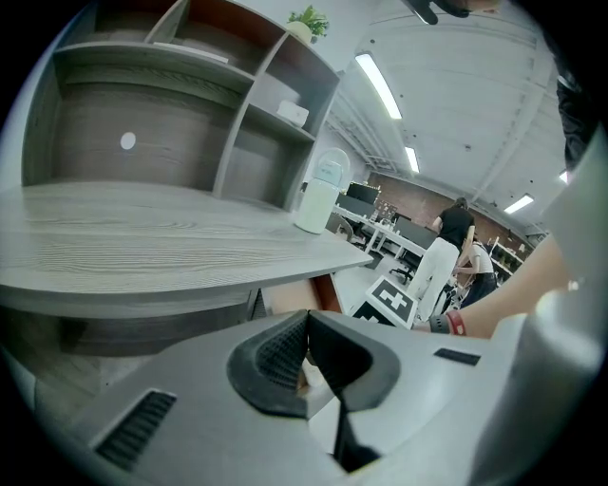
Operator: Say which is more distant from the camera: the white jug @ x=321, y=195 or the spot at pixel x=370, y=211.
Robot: spot at pixel x=370, y=211
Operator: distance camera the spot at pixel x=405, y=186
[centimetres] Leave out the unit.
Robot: 357.8
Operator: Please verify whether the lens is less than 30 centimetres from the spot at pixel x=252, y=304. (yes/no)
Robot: Yes.
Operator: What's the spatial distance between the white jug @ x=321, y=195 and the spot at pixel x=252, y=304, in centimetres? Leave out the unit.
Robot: 26.4
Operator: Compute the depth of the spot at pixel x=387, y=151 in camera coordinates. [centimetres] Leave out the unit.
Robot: 305.1
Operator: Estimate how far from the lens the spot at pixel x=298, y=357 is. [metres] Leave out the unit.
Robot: 0.089
